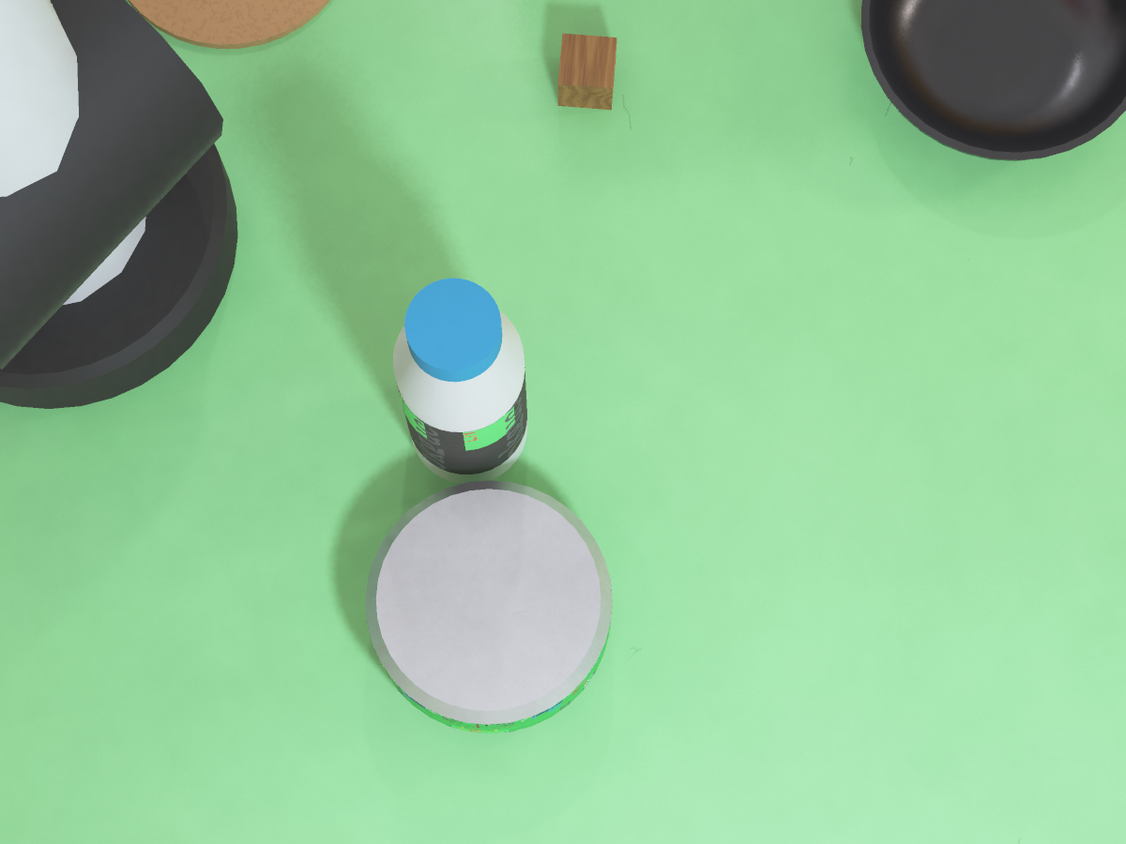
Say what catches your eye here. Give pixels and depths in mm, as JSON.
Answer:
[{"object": "can", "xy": [489, 606], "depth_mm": 729}]

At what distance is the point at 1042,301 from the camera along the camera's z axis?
795 mm

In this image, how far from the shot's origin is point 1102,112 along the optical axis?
2.609ft

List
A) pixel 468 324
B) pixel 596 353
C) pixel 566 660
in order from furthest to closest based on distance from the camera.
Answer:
1. pixel 596 353
2. pixel 566 660
3. pixel 468 324

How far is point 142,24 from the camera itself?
0.675 metres

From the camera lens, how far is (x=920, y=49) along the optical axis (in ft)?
2.678

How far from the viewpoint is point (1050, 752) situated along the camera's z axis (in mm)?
751

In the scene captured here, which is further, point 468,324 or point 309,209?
point 309,209

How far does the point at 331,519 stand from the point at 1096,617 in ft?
0.909

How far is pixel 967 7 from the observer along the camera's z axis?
82.1cm

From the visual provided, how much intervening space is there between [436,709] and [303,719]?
2.30 inches

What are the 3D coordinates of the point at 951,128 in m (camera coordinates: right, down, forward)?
(0.146, -0.111, 0.802)

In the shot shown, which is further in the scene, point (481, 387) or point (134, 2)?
point (134, 2)

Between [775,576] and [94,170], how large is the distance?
278mm

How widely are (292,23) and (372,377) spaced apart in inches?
5.67

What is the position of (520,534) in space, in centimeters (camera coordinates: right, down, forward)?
(-1.5, 3.9, 73.5)

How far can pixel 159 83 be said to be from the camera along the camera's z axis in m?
0.683

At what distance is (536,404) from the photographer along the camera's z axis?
78.4 centimetres
